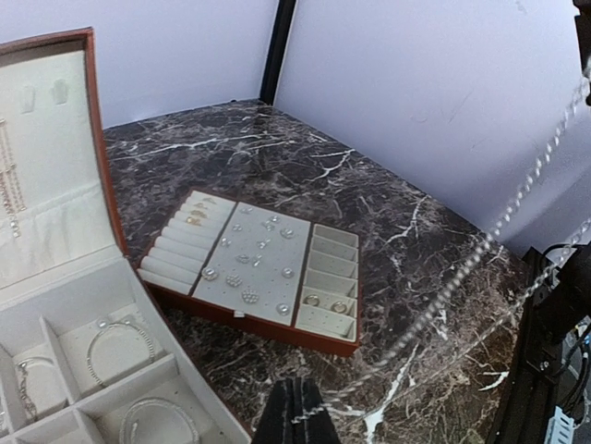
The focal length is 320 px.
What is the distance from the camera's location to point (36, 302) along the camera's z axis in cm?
18.1

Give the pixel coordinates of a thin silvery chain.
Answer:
(505,215)

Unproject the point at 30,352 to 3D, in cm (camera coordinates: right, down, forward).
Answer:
(-21.4, 10.8, 18.8)

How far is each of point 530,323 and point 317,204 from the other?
13.74 inches

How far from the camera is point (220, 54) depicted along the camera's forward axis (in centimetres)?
62.8

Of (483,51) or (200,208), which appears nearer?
(200,208)

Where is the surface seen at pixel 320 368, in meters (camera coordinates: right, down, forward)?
(0.029, 0.125, 0.253)

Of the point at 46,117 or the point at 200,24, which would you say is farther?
the point at 200,24

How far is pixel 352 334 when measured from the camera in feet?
0.861

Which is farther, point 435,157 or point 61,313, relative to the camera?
point 435,157

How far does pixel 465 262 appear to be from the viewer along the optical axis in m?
0.411

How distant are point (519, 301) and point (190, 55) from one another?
0.740 metres

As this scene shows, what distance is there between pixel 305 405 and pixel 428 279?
34.2cm

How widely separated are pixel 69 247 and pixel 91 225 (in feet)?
0.084

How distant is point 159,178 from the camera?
0.414 m

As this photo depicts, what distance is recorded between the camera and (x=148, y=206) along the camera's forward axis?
0.366 m

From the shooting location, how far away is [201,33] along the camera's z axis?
1.843 feet

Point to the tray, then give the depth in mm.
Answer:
[242, 319], 257 mm

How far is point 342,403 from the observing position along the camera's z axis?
231 millimetres
